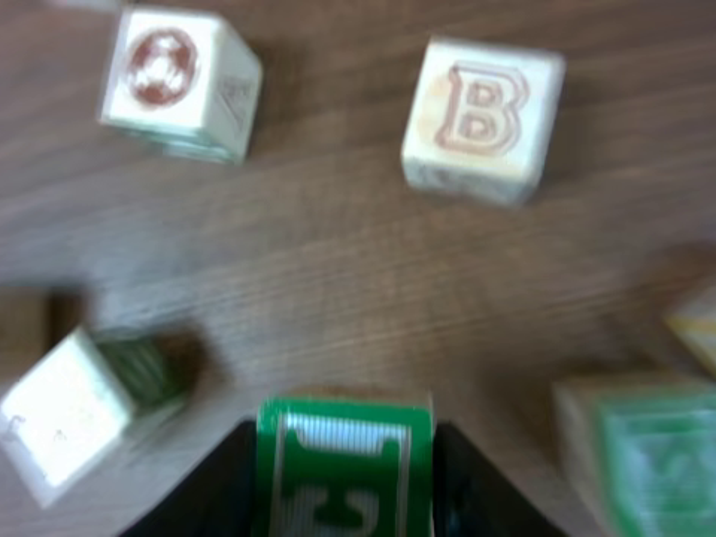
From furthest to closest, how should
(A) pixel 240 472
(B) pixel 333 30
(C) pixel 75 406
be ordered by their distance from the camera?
(B) pixel 333 30, (C) pixel 75 406, (A) pixel 240 472

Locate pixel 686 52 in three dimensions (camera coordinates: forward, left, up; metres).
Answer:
(0.136, -0.092, 0.061)

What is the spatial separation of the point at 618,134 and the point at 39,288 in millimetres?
191

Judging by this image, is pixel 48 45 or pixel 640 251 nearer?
pixel 640 251

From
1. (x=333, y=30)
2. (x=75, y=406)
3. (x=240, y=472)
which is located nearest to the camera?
(x=240, y=472)

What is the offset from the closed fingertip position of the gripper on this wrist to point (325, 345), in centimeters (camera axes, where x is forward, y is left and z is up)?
(5.2, 0.8, 1.1)

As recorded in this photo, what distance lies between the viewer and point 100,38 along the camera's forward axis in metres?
0.167

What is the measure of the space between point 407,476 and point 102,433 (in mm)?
89

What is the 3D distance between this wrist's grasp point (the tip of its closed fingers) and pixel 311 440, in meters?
0.017

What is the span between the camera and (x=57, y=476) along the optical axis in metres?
0.127

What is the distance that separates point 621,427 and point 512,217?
63 millimetres

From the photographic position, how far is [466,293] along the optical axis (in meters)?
0.142

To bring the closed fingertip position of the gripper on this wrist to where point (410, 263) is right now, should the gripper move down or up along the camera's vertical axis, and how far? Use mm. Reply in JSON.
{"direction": "up", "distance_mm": 36}

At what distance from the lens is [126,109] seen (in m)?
0.130

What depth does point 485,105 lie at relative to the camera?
113mm

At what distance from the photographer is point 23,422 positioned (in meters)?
0.127

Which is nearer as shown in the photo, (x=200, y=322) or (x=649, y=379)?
(x=649, y=379)

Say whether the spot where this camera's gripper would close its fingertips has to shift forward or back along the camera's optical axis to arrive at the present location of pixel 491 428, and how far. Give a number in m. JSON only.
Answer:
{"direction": "forward", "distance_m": 0.043}

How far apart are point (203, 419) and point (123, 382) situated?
3.1 centimetres

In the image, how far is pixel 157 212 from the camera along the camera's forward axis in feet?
0.522

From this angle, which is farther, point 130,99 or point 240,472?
point 130,99

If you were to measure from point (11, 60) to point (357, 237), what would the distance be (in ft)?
0.478

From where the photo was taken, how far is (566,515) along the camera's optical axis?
0.133 meters

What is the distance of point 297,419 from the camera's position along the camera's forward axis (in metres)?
0.081

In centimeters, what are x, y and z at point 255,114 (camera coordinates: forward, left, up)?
(15.6, 3.3, 5.0)

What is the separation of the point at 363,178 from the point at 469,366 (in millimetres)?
64

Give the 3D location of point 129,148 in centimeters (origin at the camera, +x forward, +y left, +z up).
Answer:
(16.2, 7.8, 4.1)
